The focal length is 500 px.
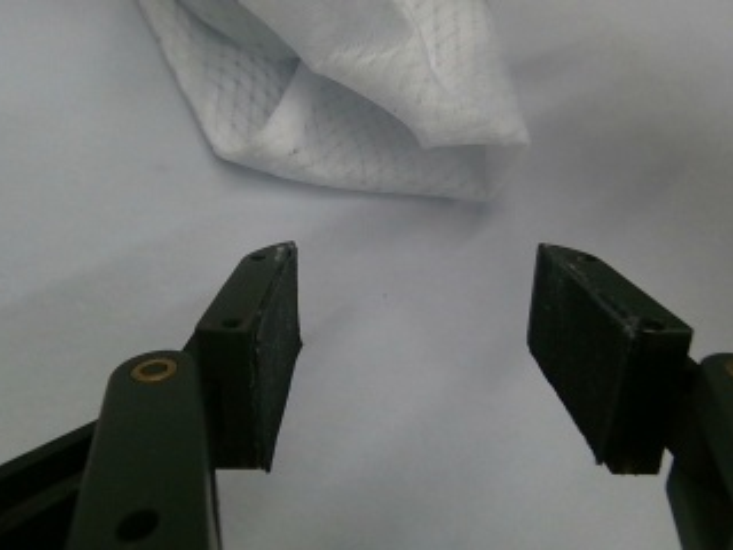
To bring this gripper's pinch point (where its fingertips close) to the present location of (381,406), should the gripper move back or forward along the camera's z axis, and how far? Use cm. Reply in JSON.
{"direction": "forward", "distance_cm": 3.4}

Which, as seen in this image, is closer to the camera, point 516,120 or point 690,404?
point 690,404

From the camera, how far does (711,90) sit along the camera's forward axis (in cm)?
29.1

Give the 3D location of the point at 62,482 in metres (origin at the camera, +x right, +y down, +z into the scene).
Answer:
(-0.040, 0.027, 0.065)

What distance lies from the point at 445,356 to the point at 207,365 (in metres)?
0.101

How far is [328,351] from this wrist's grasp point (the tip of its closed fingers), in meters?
0.046

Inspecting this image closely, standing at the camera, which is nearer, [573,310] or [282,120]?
[573,310]

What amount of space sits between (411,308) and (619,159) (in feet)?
0.472

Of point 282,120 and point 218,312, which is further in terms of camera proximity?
point 282,120

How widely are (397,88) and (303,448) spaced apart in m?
0.103

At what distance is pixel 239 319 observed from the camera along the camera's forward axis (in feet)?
0.244

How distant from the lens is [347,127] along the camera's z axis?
0.170 metres

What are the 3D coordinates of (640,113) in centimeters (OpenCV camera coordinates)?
(14.2, -8.4, 25.6)

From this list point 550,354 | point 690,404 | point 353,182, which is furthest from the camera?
point 353,182

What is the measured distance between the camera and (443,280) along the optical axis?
6.74 inches

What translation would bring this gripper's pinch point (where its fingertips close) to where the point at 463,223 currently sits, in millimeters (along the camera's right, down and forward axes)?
(26, -21, 73)

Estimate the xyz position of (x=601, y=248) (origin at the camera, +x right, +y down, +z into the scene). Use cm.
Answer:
(9.8, -1.1, 20.7)

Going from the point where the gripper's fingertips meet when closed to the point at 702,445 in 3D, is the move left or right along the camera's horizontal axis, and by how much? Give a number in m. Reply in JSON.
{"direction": "right", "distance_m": 0.036}

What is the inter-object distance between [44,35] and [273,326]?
0.142 meters

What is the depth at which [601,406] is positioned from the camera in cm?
7.7

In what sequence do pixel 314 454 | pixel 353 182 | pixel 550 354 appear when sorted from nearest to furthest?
pixel 550 354 < pixel 314 454 < pixel 353 182

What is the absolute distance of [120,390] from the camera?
0.213 feet

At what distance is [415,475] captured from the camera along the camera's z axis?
14.2cm

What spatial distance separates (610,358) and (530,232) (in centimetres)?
12.6

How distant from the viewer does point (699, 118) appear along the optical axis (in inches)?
10.83

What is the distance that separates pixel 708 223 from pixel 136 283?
254 millimetres

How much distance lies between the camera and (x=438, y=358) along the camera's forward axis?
0.521 ft
